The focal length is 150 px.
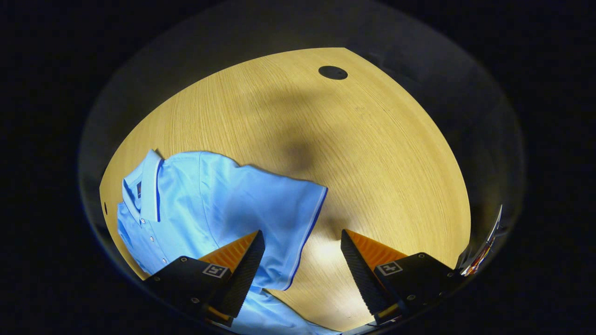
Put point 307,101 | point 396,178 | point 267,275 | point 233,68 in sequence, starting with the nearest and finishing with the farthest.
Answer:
point 267,275
point 396,178
point 307,101
point 233,68

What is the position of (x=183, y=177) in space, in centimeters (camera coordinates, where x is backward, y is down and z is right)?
(-14.9, 1.0, -14.6)

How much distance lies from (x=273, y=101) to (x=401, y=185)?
0.636 feet

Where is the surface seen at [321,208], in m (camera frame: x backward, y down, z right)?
(-0.139, 0.040, 0.022)

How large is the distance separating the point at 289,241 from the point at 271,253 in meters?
0.026

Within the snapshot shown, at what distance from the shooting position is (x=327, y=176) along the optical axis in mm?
146

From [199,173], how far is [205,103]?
0.419 feet

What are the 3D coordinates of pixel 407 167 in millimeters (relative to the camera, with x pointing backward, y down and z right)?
(-145, -5, 130)

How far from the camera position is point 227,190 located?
0.147m

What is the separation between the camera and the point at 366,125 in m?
0.159

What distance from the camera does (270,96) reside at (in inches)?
6.82

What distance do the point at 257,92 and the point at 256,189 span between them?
150 millimetres

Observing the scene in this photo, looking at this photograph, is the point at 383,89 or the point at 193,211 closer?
the point at 193,211

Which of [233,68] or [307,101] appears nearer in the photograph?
[307,101]

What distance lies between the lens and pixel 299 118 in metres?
0.163

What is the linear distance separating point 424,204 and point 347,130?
0.144 meters

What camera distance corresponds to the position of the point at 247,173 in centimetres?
14.8

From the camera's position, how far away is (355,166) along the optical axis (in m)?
0.147

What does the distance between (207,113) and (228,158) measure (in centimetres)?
9.7

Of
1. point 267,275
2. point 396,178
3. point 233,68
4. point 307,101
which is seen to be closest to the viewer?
point 267,275

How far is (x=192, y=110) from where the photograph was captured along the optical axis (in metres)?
0.175

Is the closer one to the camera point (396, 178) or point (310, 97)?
point (396, 178)

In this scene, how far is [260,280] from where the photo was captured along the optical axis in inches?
4.66
